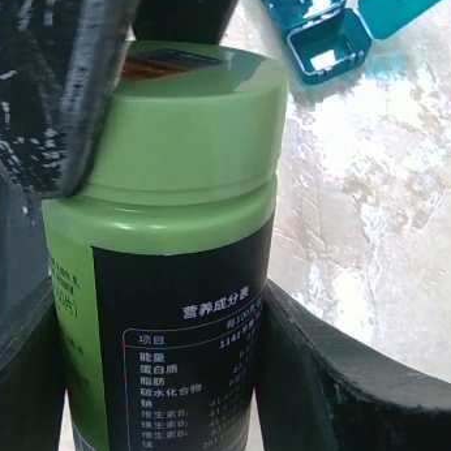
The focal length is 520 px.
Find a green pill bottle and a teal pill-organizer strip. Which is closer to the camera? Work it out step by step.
Green pill bottle: at (160, 245), depth ≈ 9.0 cm
Teal pill-organizer strip: at (329, 37), depth ≈ 28.7 cm
Depths: 9.0 < 28.7
Closer: green pill bottle
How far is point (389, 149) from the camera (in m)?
0.276
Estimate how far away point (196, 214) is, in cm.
9.0
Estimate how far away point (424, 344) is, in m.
0.254
